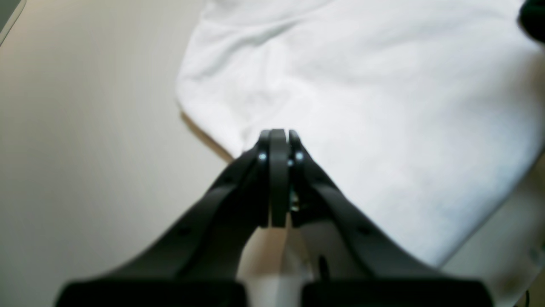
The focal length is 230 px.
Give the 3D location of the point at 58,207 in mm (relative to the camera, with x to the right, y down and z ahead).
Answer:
(-261, 62, 273)

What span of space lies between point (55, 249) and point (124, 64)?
0.230 meters

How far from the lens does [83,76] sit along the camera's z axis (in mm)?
300

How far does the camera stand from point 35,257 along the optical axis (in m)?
0.272

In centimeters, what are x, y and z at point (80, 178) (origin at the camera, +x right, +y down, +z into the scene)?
(-22.9, 2.7, 26.7)

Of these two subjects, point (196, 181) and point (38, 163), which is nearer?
point (196, 181)

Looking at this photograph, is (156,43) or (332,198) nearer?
(332,198)

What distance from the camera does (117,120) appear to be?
259 mm

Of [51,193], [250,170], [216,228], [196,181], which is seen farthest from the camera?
[51,193]

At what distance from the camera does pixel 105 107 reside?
271 millimetres

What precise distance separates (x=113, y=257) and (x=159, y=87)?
17.9 cm

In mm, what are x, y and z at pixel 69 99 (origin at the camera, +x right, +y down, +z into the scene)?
(-276, -75, 304)

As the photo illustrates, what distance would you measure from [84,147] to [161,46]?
153 mm

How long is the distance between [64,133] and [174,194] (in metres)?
0.208

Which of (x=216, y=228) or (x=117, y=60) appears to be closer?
(x=216, y=228)

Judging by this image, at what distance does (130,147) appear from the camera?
244mm

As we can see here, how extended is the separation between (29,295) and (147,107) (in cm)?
26.1

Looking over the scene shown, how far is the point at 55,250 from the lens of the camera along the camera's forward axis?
10.37 inches

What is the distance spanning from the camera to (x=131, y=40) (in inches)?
10.68

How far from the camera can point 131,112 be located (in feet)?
0.826

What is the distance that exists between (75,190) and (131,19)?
0.702ft

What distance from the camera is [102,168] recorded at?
255 millimetres

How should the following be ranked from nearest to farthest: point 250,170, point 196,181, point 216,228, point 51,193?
point 216,228 < point 250,170 < point 196,181 < point 51,193
